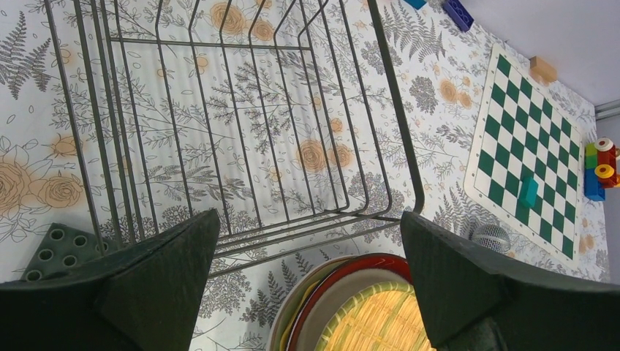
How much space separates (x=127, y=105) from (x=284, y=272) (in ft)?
0.73

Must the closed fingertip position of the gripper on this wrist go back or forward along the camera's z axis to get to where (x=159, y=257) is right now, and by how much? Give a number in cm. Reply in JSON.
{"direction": "back", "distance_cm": 5.7}

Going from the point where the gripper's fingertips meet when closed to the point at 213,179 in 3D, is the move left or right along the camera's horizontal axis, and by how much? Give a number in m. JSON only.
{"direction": "left", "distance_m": 0.096}

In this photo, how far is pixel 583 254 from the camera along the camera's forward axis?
2.029 feet

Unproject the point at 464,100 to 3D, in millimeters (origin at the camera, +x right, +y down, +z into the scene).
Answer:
(258, -132, 527)

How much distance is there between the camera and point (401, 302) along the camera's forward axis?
30.8 cm

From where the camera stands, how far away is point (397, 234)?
411 mm

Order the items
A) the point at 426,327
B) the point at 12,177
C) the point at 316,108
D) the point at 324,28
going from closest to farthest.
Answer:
the point at 426,327 → the point at 12,177 → the point at 316,108 → the point at 324,28

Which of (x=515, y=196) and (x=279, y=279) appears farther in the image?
(x=515, y=196)

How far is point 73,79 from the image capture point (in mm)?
274

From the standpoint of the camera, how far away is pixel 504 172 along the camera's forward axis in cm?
54.0

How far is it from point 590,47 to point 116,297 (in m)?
0.84

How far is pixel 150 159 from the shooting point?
292mm

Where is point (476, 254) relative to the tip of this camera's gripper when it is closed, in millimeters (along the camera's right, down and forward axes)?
(50, 3, -59)

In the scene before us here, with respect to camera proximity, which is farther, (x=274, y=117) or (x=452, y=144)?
(x=452, y=144)

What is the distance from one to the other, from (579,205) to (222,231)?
2.372 feet

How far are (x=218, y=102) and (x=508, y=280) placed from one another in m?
0.32

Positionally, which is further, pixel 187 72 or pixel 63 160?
pixel 187 72

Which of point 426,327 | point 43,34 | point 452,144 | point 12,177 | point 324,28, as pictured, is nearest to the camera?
point 426,327

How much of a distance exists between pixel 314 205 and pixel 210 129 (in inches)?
5.53

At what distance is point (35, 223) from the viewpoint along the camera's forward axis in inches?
9.68

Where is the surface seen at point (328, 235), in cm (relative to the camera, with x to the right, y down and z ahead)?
(2.0, 6.6, 36.5)

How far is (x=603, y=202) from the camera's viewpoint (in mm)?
700

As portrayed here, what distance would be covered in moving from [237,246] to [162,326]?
221mm

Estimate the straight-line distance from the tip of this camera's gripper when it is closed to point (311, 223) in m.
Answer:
0.15

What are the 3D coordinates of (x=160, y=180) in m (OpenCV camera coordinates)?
(-0.141, 0.002, 0.292)

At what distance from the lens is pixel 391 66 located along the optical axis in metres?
0.30
